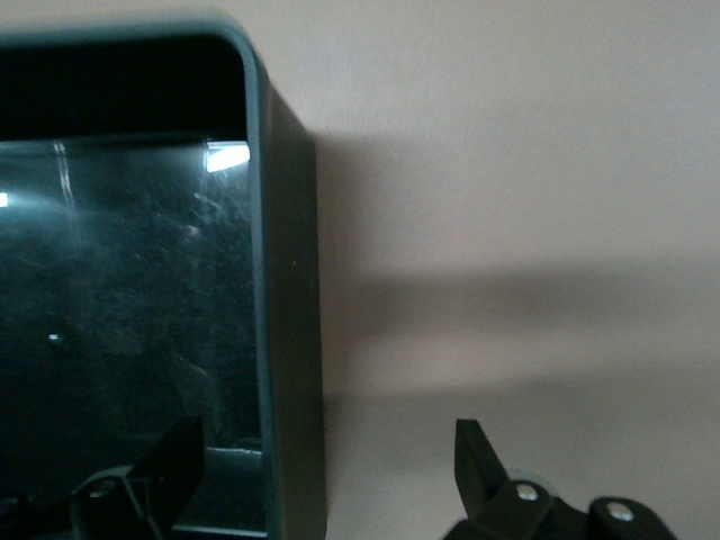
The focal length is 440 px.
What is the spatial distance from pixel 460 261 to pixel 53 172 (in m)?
0.223

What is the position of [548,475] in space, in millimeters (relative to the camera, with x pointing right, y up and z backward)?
(96, -106, -224)

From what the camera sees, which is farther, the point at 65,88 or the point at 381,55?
the point at 381,55

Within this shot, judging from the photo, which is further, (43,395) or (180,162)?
(43,395)

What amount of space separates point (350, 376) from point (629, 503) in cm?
15.0

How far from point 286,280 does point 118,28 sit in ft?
0.280

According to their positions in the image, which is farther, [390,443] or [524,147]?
[390,443]

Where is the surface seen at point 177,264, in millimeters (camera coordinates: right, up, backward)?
(-99, 4, -231)

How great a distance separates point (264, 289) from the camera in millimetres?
124

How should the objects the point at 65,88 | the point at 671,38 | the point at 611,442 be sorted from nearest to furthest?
the point at 65,88 → the point at 671,38 → the point at 611,442

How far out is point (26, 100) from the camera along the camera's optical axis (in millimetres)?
166

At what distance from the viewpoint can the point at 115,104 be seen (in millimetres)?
175

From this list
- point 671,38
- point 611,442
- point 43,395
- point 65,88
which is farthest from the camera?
point 43,395

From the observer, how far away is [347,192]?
0.723ft

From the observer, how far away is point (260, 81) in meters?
0.116

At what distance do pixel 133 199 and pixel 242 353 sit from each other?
0.100 meters

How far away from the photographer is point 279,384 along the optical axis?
0.136 metres

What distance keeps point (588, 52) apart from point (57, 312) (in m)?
0.307

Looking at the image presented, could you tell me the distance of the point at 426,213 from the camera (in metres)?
0.217

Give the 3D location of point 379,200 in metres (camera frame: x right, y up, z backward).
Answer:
(0.008, 0.036, -0.219)

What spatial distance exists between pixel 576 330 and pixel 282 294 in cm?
15.1

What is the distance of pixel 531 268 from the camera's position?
0.214m

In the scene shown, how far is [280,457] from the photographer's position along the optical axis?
133 millimetres
